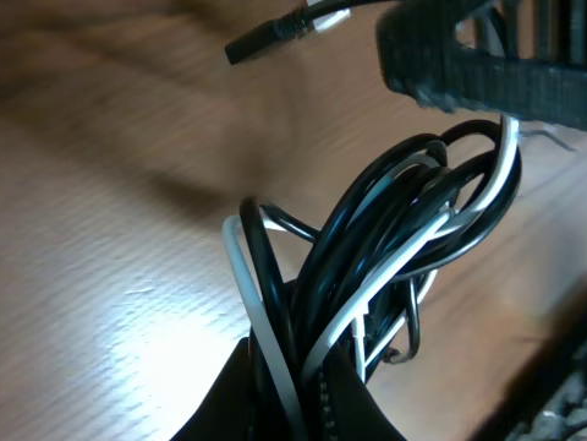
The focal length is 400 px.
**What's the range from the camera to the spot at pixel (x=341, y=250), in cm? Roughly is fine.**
About 9 centimeters

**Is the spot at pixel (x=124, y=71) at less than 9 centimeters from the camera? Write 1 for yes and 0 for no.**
0

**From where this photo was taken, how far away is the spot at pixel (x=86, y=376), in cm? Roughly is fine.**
About 19 centimeters

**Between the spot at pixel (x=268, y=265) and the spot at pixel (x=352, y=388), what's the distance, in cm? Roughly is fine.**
About 3 centimeters

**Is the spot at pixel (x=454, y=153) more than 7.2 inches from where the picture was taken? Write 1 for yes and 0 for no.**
1

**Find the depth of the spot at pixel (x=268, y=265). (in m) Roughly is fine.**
About 0.09 meters

